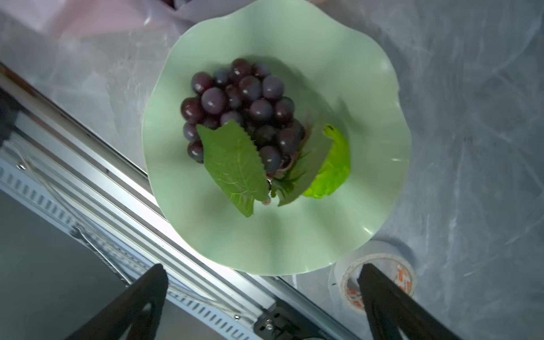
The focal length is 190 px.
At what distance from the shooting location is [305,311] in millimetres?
294

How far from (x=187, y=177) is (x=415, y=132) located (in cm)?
24.8

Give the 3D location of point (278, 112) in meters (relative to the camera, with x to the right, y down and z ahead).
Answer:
(0.009, -0.037, 0.141)

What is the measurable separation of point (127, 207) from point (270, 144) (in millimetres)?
239

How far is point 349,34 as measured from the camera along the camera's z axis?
0.441ft

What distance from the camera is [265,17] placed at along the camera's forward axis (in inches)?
5.49

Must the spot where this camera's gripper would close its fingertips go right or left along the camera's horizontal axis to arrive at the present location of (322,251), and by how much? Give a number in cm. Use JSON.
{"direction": "right", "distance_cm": 5.7}

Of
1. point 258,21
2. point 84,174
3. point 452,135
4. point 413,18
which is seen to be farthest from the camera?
point 84,174

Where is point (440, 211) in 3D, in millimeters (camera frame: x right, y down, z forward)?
(214, 52, 234)

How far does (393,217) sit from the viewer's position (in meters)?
0.240

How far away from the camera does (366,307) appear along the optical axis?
0.295 feet

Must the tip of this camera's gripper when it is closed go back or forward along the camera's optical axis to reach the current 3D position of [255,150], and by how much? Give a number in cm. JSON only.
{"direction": "forward", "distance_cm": 3.0}

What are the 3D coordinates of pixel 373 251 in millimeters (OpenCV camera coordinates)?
(131, 97, 233)

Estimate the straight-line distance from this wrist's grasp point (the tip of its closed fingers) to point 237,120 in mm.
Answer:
96

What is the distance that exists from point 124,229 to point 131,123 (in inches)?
5.71

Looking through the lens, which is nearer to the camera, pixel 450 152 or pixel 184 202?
pixel 184 202

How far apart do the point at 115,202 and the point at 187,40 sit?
0.769 feet

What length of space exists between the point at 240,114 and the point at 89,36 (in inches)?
8.02

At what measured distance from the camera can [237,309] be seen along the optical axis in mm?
302

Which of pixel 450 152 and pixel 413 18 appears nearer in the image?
pixel 413 18

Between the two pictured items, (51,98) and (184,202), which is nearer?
(184,202)

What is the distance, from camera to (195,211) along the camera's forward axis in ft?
0.640

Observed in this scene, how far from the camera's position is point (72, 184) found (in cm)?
25.7

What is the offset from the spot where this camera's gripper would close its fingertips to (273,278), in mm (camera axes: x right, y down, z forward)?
(10, 104, 186)

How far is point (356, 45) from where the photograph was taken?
0.140 m

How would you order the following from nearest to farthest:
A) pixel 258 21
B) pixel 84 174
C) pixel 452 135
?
pixel 258 21, pixel 452 135, pixel 84 174

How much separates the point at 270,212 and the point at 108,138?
217mm
